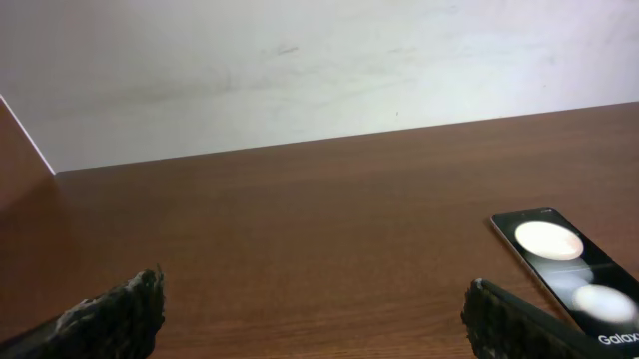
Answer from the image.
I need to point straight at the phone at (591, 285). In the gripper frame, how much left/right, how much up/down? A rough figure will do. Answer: It's 23 centimetres to the right and 13 centimetres down.
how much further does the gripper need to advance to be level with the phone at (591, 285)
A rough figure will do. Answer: 14 centimetres ahead.
